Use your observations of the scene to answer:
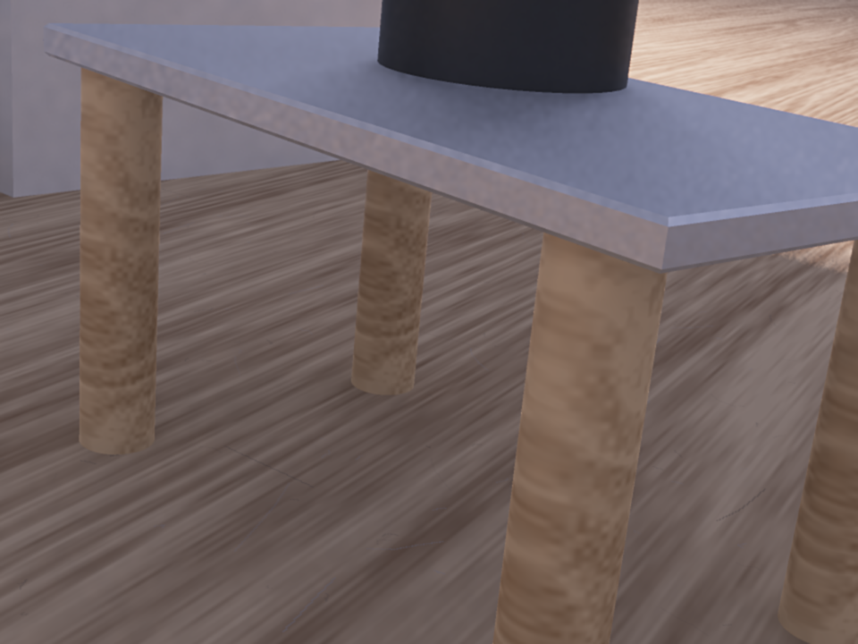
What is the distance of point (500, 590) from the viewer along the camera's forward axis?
21.3cm

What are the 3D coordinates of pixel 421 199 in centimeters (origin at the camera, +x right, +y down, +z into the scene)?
(-0.2, -3.6, 37.1)

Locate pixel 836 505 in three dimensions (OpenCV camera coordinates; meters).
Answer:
(0.085, 0.038, 0.264)

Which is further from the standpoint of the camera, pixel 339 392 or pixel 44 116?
pixel 44 116

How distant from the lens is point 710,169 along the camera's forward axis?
0.683ft

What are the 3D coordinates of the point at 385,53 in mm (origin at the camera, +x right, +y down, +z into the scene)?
(-10, -62, 292)

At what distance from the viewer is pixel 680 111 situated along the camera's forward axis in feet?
0.882

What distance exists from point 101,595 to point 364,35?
170mm

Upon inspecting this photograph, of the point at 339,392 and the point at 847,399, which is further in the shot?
the point at 339,392

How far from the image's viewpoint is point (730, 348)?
461mm

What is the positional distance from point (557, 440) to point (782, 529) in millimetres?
151

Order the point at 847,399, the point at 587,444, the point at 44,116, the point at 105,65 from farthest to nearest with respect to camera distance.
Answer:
the point at 44,116 > the point at 105,65 > the point at 847,399 > the point at 587,444

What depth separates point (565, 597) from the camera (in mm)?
204

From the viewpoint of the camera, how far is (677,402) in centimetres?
40.5

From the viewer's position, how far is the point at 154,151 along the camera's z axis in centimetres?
31.2

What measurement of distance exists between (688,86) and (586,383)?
41.09 inches

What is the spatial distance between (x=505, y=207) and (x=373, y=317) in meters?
0.189

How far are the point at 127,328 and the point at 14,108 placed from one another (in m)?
0.279

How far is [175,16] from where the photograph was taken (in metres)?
0.609

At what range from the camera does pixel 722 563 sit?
0.305 meters

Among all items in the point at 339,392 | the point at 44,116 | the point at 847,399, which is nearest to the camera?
the point at 847,399

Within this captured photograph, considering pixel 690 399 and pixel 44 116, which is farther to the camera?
pixel 44 116

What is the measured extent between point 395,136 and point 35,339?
229 mm
